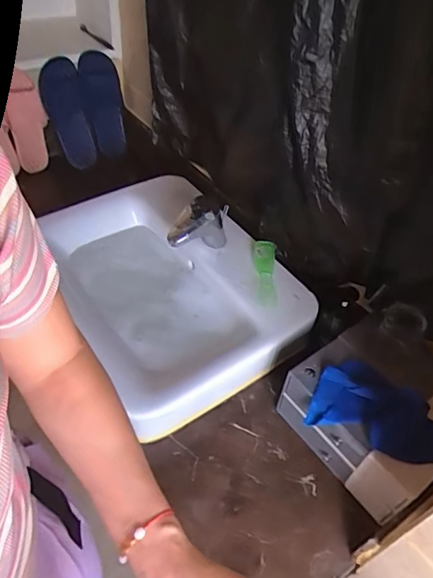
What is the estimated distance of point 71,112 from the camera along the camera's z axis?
124.5 centimetres

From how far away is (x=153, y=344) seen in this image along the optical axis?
0.868m

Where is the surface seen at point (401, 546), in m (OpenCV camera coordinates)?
(0.230, 0.320, 0.576)

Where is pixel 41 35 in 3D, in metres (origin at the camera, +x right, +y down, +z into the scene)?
(-0.540, -0.783, 1.430)

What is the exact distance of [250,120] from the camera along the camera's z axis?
0.881m

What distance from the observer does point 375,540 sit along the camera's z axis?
622 mm

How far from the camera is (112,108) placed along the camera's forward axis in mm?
1308

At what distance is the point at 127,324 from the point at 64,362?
0.480 m

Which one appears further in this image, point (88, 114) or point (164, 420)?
point (88, 114)

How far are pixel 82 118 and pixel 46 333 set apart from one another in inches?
40.05

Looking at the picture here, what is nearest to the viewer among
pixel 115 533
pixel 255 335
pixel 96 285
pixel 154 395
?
pixel 115 533

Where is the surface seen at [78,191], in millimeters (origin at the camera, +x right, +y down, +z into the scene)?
(-389, -273, 1303)

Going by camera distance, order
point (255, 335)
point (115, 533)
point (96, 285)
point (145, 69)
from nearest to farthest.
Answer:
point (115, 533) → point (255, 335) → point (96, 285) → point (145, 69)

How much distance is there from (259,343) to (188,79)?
1.948 ft

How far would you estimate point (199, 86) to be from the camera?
3.213ft

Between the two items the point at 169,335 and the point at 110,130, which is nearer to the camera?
the point at 169,335

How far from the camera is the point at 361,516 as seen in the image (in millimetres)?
737

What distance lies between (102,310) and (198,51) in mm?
562

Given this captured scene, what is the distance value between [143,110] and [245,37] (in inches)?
21.30

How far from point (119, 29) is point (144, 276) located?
73.5 centimetres

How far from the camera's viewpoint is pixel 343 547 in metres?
0.702

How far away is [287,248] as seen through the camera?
99.3 cm
